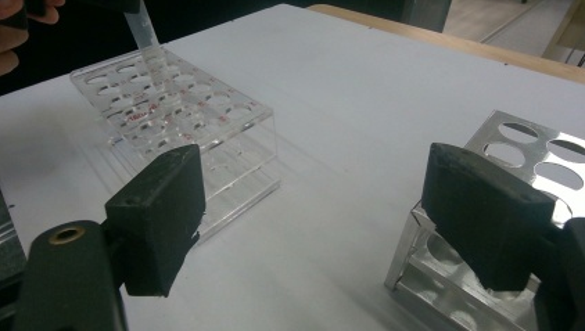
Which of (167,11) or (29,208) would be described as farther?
(167,11)

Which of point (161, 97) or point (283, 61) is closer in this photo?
point (161, 97)

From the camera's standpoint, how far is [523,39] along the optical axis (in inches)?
82.50

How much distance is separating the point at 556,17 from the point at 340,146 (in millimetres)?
3181

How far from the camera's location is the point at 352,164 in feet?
0.832

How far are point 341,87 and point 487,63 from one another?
0.194 metres

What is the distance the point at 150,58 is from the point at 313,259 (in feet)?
0.684

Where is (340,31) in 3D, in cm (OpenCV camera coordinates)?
(7.4, -20.8, 46.5)

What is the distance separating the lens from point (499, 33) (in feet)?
7.126

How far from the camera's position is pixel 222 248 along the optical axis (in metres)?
0.200

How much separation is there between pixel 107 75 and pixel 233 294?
19.7cm

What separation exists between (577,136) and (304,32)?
1.171 feet

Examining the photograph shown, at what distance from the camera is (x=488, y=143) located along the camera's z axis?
15.6 centimetres

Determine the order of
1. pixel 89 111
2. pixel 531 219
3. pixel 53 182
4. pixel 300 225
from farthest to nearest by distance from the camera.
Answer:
pixel 89 111, pixel 53 182, pixel 300 225, pixel 531 219

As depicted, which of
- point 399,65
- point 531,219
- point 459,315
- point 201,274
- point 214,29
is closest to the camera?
point 531,219

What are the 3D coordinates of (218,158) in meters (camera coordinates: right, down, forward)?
(-0.062, -0.006, 0.251)

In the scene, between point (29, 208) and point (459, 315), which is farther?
point (29, 208)

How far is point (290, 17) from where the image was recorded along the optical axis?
51.5 centimetres

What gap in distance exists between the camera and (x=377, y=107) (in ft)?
1.027

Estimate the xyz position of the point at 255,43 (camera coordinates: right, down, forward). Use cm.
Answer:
(-5.4, -17.8, 43.9)

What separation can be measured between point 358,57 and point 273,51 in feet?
0.379

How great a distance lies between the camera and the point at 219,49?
42.9cm

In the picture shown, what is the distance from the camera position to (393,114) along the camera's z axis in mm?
303
